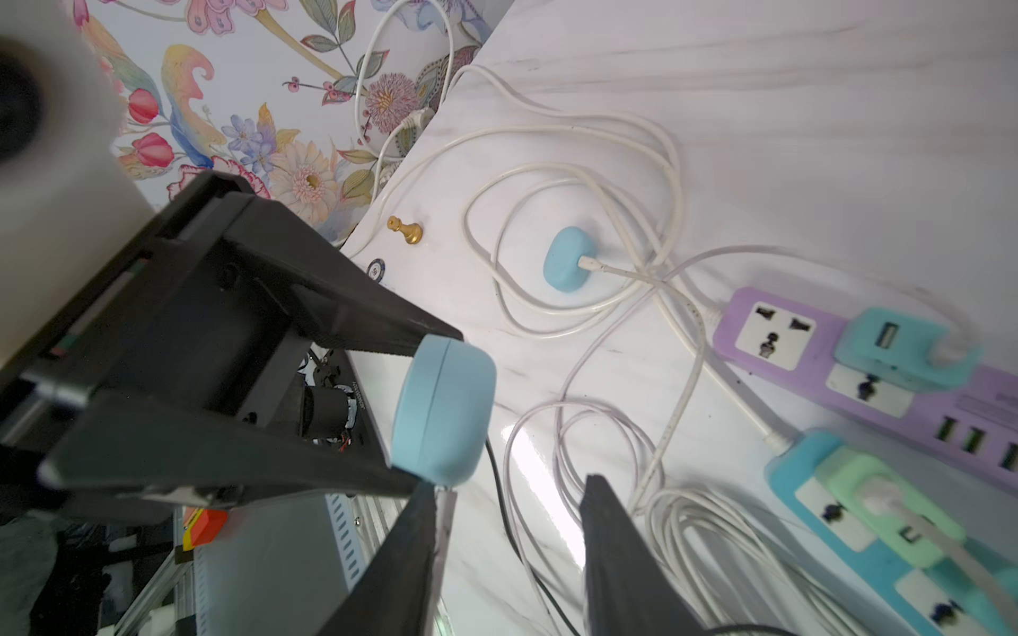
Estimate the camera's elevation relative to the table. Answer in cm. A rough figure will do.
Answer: 32
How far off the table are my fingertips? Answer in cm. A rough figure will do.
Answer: 23
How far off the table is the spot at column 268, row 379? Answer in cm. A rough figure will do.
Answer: 25
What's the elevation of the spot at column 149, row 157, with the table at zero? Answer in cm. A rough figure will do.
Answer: 24
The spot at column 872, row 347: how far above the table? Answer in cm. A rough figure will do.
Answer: 7
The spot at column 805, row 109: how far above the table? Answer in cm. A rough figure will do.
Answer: 0
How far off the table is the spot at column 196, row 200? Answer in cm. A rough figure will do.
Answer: 29
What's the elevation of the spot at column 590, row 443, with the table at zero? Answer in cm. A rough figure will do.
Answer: 0
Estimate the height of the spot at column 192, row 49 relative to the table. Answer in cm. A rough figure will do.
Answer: 25
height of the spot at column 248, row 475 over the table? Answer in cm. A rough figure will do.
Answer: 27
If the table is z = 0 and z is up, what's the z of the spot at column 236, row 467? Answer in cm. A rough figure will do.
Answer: 28
